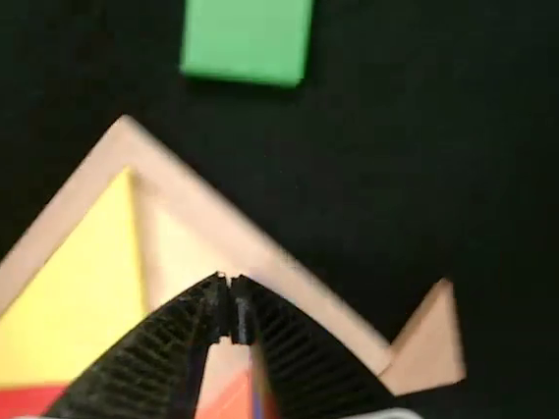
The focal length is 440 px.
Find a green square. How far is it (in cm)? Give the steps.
Location: (245, 38)
Edges: (182, 33), (308, 45)
Apparent size = √((308 − 182)² + (45 − 33)²) = 127 px
Actual size ≈ 3.8 cm
Depth = focal length × actual size ÷ apparent size = 440 × 3.8 ÷ 127 = 13.2 cm
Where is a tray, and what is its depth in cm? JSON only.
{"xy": [43, 236], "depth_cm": 14.3}
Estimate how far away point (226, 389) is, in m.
0.159
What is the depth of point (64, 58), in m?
0.135
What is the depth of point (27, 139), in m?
0.139
